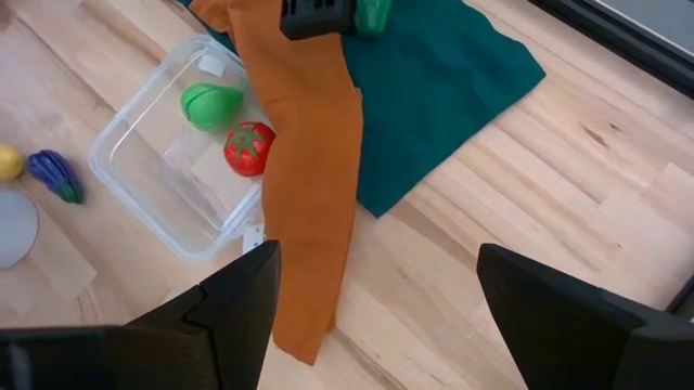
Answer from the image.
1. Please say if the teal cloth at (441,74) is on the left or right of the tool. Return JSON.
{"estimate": "right"}
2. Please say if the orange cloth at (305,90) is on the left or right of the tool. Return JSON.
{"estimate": "left"}
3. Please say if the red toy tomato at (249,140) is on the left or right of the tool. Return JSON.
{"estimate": "left"}
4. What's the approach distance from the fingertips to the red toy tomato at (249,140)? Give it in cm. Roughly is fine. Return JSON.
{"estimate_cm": 23}
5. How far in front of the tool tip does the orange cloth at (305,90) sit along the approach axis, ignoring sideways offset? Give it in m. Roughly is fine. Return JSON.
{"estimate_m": 0.22}
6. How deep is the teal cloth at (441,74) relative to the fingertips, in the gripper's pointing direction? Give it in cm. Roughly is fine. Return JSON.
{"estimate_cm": 29}
